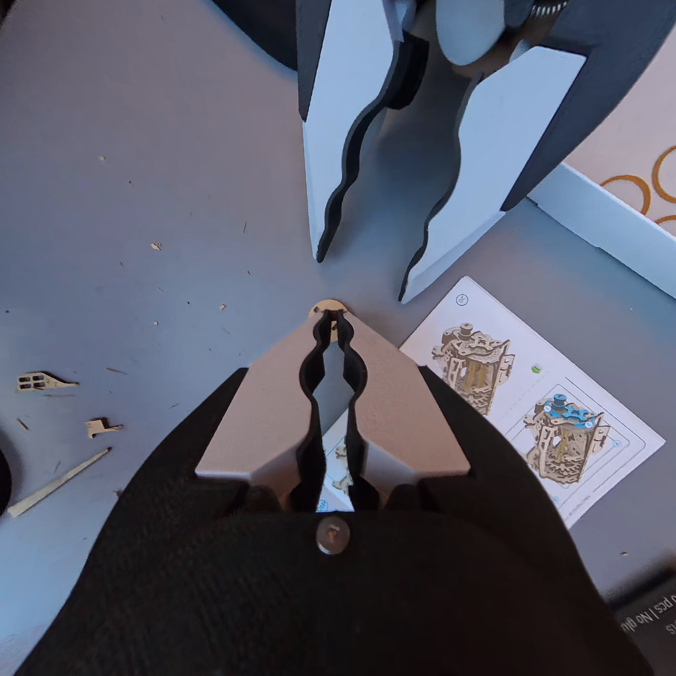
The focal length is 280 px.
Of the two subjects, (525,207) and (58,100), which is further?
(58,100)

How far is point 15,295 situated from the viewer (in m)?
0.199

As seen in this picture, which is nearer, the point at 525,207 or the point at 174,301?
the point at 525,207

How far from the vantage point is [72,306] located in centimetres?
19.5

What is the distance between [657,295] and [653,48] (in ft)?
0.432

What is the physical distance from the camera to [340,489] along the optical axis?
7.03 inches

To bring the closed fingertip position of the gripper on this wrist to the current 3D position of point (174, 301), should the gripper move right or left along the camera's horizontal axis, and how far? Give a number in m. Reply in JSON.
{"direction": "left", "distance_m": 0.105}

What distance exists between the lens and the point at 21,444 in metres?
0.211

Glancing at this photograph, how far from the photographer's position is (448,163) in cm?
15.7

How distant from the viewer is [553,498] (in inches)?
6.53

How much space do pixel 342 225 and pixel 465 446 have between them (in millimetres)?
137

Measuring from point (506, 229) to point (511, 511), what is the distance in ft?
0.488

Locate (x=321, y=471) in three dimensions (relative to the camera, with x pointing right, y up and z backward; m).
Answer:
(-0.010, -0.084, -0.179)

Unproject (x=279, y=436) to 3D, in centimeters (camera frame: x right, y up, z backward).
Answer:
(-1.5, -2.5, -7.2)

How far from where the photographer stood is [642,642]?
5.70 inches

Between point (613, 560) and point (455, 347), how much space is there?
15.5 cm

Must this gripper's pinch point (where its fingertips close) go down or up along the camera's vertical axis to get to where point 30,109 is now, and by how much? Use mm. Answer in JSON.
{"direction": "up", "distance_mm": 135}

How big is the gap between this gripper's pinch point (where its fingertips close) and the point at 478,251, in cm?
8.8

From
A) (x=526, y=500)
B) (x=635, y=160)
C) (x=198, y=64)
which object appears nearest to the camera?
(x=526, y=500)

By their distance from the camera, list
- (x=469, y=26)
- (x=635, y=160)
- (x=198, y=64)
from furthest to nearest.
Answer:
(x=198, y=64), (x=635, y=160), (x=469, y=26)

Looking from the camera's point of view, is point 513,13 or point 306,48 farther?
point 306,48

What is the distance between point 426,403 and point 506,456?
0.022 meters

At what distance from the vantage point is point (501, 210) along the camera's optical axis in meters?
0.103

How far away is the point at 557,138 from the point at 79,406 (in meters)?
0.297

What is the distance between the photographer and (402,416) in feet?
0.256

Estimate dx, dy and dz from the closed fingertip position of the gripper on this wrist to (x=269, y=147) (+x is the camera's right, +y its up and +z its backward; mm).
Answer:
(-39, 100, -15)

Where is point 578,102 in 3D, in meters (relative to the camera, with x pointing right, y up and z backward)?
(0.067, 0.066, -0.079)
